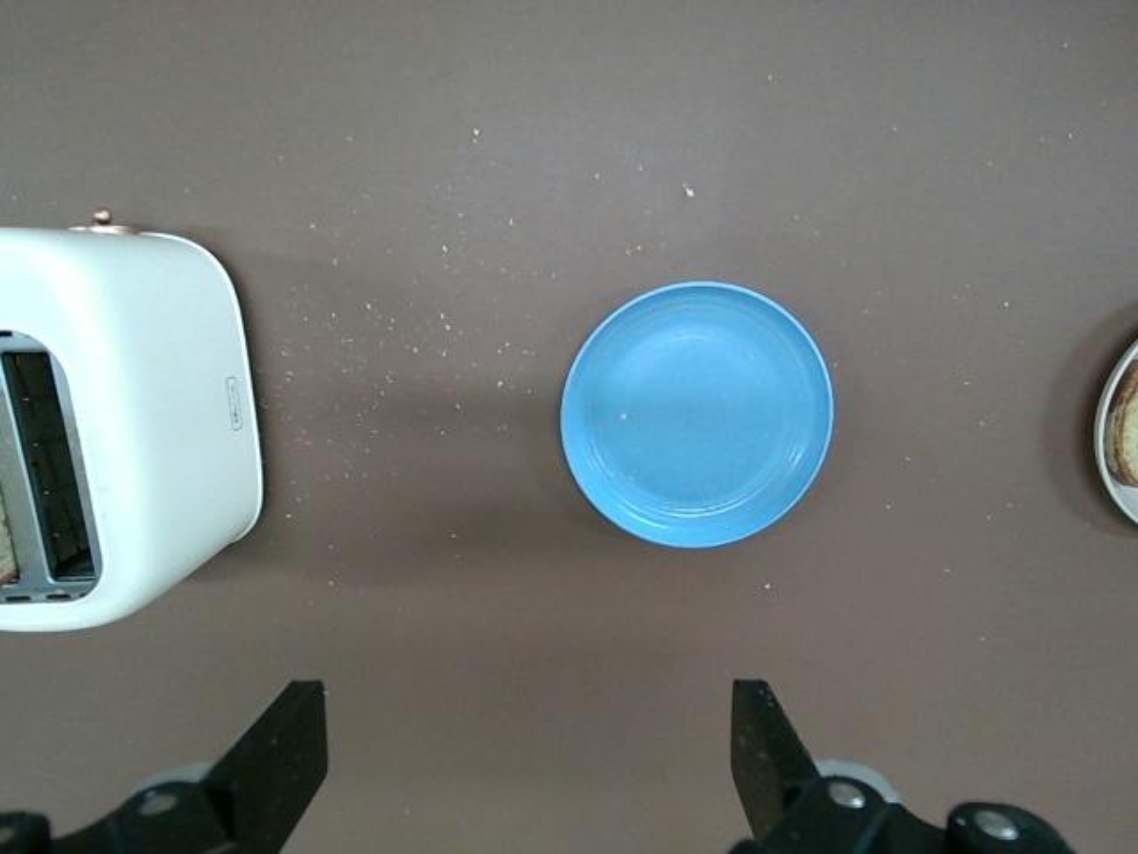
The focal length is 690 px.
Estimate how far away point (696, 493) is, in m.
0.532
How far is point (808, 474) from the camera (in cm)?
51.1
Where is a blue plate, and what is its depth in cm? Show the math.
Location: (697, 401)
Endpoints: (601, 511), (793, 318)
Span in the image = √((793 - 601)² + (511 - 318)²) = 272 px
Real span ≈ 19.7 cm
Depth = focal length × real span / span in the image = 690 × 19.7 / 272 = 50.0 cm
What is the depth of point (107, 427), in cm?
35.9
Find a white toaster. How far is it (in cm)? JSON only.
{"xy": [128, 413], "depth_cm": 36.7}
